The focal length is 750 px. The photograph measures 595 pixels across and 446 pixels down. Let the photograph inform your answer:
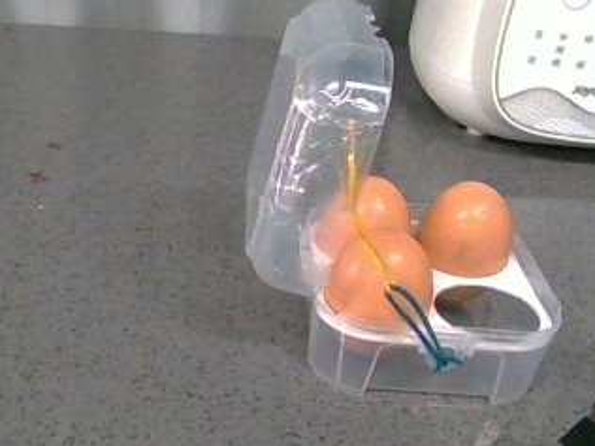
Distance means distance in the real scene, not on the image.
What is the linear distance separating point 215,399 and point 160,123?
0.296m

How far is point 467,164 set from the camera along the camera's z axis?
0.537 metres

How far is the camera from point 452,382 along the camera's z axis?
12.27 inches

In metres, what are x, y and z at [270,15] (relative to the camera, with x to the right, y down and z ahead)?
(-0.029, -0.204, 0.756)

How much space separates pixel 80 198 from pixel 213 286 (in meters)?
0.118

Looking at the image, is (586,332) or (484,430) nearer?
(484,430)

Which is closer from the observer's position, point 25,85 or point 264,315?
point 264,315

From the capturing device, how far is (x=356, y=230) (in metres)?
0.312

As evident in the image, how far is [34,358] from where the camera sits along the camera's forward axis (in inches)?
11.91

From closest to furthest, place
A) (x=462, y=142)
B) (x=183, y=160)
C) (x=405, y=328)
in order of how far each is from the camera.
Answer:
(x=405, y=328)
(x=183, y=160)
(x=462, y=142)

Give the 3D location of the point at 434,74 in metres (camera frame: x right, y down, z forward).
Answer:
(0.097, -0.107, 0.571)

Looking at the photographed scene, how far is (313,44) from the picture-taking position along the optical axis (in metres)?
0.273

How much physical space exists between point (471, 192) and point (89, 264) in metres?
0.185

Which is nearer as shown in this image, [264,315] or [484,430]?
[484,430]

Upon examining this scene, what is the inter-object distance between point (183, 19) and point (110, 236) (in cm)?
40.8

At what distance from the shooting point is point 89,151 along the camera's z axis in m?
0.490

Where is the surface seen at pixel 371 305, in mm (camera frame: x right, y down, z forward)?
(28, 32, 298)

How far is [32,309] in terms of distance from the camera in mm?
331

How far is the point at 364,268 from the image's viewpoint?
30.0 centimetres

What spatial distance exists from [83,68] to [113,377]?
41.3 cm

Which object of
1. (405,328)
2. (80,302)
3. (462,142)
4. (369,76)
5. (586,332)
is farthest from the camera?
(462,142)

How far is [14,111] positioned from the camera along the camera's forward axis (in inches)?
21.12

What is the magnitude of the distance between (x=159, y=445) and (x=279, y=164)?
11.2 centimetres
